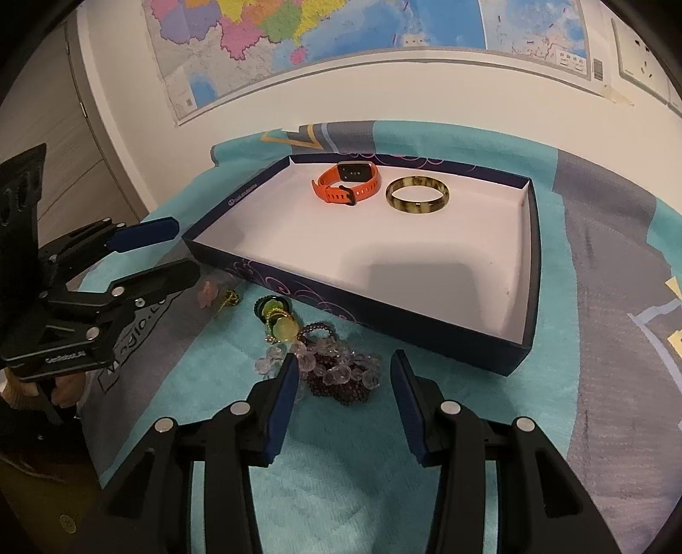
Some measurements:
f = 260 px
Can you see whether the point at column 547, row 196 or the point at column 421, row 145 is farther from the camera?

point at column 421, row 145

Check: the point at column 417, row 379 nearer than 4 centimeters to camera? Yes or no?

no

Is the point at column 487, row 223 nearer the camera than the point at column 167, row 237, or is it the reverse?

point at column 167, row 237

